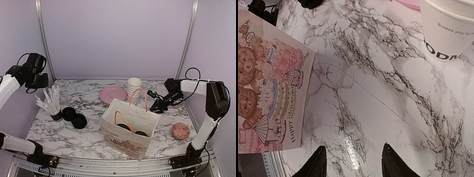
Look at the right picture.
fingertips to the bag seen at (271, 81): left: 13.1 cm, up: 2.0 cm and forward: 10.0 cm
